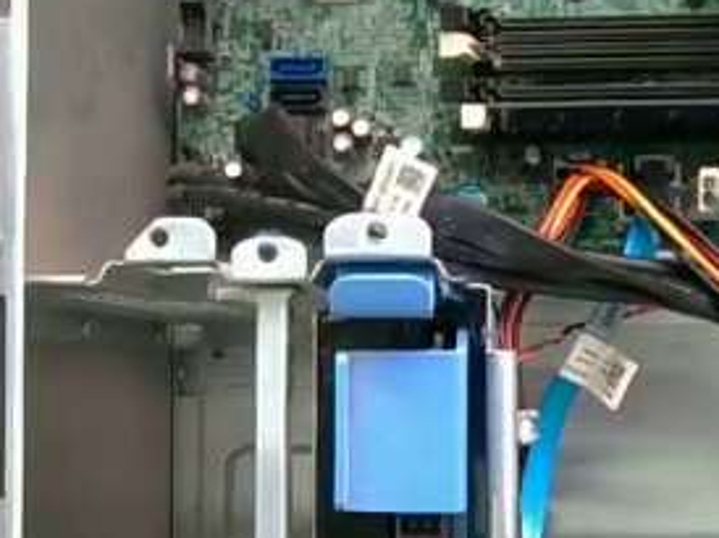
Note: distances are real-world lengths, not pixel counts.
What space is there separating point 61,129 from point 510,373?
0.391ft

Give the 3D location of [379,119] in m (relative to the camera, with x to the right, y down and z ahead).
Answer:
(0.006, -0.044, 0.313)

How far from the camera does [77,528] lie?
0.794 ft

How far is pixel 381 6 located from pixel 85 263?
127 mm

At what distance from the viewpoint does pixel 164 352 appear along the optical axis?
0.317 meters

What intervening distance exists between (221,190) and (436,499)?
126mm

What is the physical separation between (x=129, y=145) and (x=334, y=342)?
0.421 ft

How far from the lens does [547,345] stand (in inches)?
10.62

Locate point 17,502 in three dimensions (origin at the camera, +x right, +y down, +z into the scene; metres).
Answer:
(-0.054, 0.037, 0.163)

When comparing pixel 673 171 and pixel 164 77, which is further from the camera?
pixel 164 77

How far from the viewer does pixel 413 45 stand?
1.032ft

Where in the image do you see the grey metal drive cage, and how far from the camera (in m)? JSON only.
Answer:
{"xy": [198, 499], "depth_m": 0.322}

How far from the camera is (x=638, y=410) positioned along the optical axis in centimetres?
31.4

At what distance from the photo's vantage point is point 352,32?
1.041ft

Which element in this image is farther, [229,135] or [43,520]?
[229,135]

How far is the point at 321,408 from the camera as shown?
0.170 metres

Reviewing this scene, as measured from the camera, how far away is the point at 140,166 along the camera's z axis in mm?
286

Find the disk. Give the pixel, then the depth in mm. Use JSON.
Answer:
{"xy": [402, 431], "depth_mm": 165}

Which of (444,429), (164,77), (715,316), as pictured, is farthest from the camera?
(164,77)
